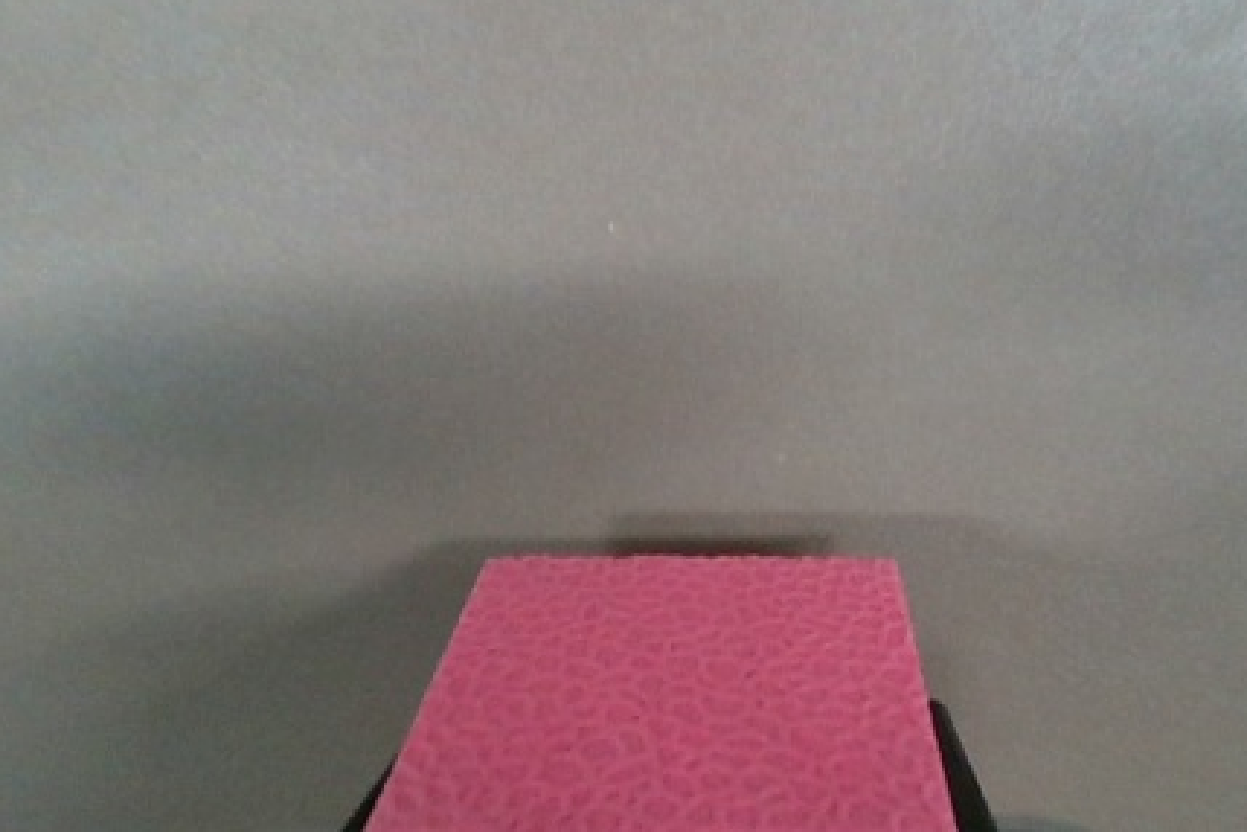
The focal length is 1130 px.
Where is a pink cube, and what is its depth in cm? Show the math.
Pixel: (661, 810)
Opposite edges: (385, 792), (946, 792)
Apparent size = 946 − 385 = 561 px
True size ≈ 6.1 cm
Depth = focal length × true size ÷ apparent size = 1130 × 6.1 ÷ 561 = 12.3 cm
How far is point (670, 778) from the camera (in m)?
0.12
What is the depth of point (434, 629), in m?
0.20
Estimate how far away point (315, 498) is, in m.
0.20
